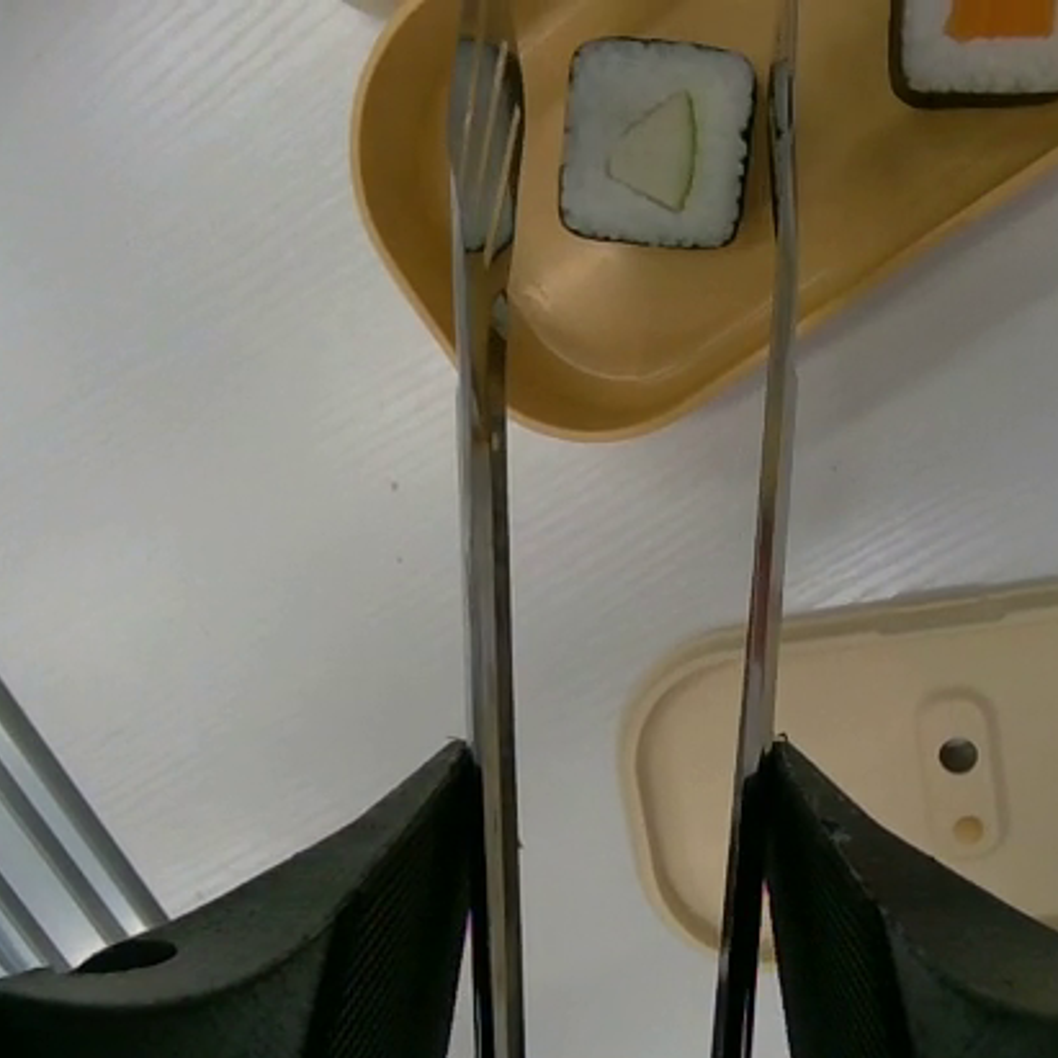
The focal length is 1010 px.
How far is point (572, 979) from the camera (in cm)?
32.3
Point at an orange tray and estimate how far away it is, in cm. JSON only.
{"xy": [631, 335], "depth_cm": 25.5}
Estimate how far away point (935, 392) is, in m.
0.252
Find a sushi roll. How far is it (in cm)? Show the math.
Position in the image: (660, 114)
Endpoints: (564, 132), (748, 154)
Size in the image = √((748 − 564)² + (154 − 132)²) = 185 px
Real size ≈ 4.1 cm
Distance = focal length × real size ÷ size in the image = 1010 × 4.1 ÷ 185 = 22.4 cm
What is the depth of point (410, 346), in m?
0.269
